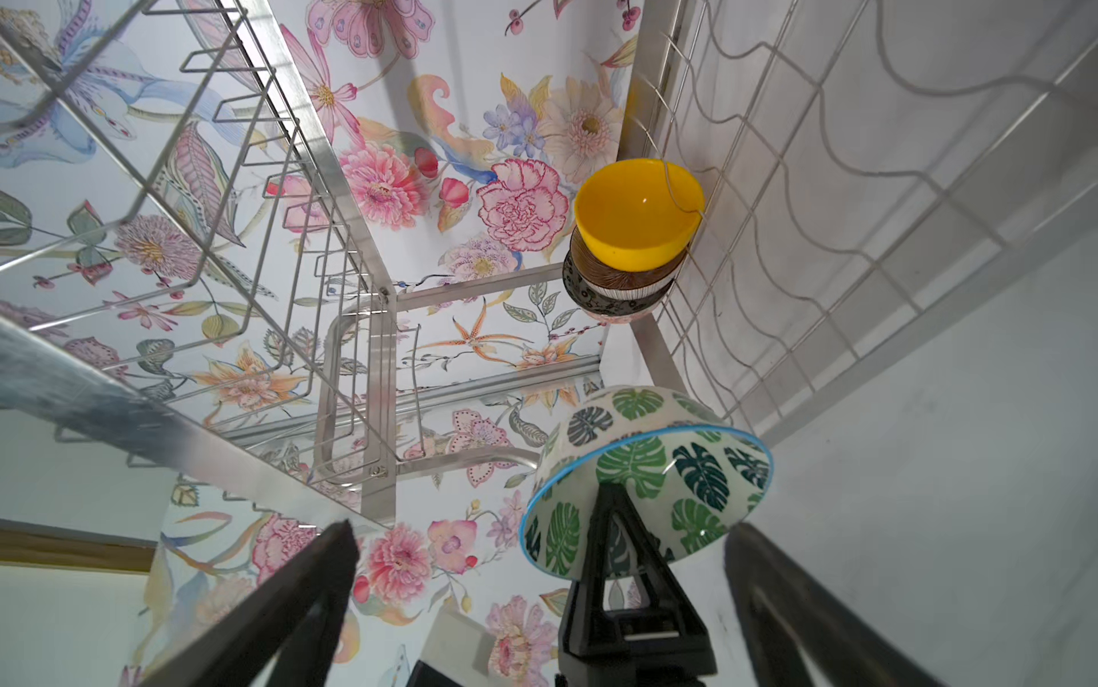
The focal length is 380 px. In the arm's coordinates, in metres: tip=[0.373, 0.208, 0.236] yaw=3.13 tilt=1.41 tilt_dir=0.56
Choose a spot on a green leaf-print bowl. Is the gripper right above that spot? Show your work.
Green leaf-print bowl: at (615, 430)
Going straight down, the gripper lands: right of the picture
Offset right in the picture ≈ -0.036 m
Offset up in the picture ≈ -0.045 m
Picture right, in the arm's axes = (cos(yaw), sin(yaw)) = (cos(3.13), sin(3.13)) = (-1.000, 0.012)
Picture up, in the arm's axes = (-sin(yaw), cos(yaw)) = (-0.012, -1.000)
Move = offset right · picture right + offset up · picture up = -0.036 · (-1.000, 0.012) + (-0.045) · (-0.012, -1.000) = (0.037, 0.045) m
Target = tip + move = (0.373, 0.208) + (0.037, 0.045) = (0.410, 0.253) m
Length of the move = √(0.037² + 0.045²) = 0.058 m
Lined up (within 0.02 m)? 0.058 ≥ 0.02, so no
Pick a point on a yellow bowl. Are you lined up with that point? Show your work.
Yellow bowl: at (631, 192)
Going straight down, the gripper lands: right of the picture
Offset right in the picture ≈ -0.270 m
Offset up in the picture ≈ -0.145 m
Picture right, in the arm's axes = (cos(yaw), sin(yaw)) = (cos(3.13), sin(3.13)) = (-1.000, 0.012)
Picture up, in the arm's axes = (-sin(yaw), cos(yaw)) = (-0.012, -1.000)
Move = offset right · picture right + offset up · picture up = -0.270 · (-1.000, 0.012) + (-0.145) · (-0.012, -1.000) = (0.272, 0.142) m
Target = tip + move = (0.373, 0.208) + (0.272, 0.142) = (0.645, 0.350) m
Length of the move = √(0.272² + 0.142²) = 0.307 m
Lined up (within 0.02 m)? 0.307 ≥ 0.02, so no
